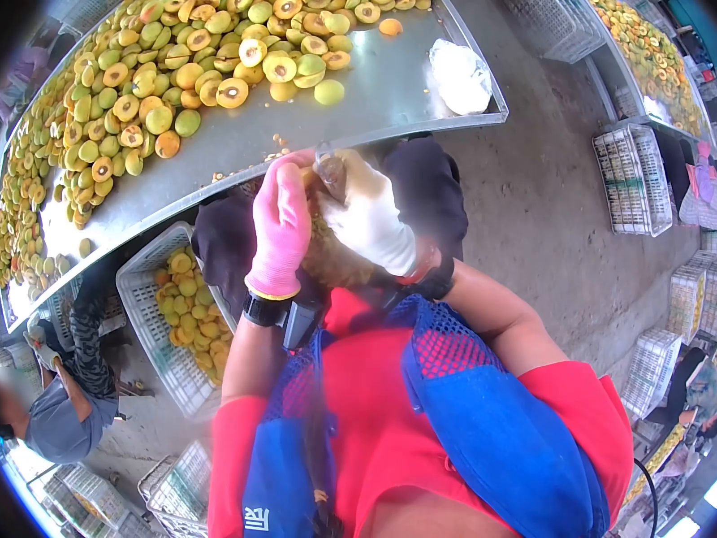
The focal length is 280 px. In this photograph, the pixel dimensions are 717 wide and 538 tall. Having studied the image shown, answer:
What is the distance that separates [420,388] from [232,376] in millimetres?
254

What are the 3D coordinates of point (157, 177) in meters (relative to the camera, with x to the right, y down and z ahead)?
(-0.478, -0.215, 0.495)

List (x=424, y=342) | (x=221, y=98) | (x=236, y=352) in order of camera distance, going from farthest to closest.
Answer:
1. (x=221, y=98)
2. (x=236, y=352)
3. (x=424, y=342)

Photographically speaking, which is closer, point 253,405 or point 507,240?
point 253,405

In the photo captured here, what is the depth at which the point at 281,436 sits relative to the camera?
0.193 m

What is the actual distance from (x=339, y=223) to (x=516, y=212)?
0.930 meters

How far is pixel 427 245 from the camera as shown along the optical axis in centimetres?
30.1

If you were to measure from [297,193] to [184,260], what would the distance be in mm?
726

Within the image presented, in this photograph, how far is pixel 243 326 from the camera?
12.32 inches

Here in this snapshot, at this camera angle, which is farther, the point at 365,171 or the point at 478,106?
the point at 478,106

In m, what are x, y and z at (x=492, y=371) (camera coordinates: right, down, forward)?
(0.111, 0.086, 0.199)

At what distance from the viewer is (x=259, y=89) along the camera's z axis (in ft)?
1.532

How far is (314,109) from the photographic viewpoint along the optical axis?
0.480m

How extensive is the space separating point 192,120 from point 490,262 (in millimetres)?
1001

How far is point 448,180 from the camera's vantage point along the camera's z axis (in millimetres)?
424

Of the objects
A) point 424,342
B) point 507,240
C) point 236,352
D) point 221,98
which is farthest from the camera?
point 507,240

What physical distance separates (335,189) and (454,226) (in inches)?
9.62

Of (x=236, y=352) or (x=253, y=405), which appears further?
(x=236, y=352)

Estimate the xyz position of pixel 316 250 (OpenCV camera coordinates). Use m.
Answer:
(-0.121, -0.052, 0.781)

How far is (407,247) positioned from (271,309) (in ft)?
0.547

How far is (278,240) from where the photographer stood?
266 millimetres

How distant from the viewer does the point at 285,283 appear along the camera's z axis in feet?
0.964

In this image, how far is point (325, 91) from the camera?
46.3 centimetres
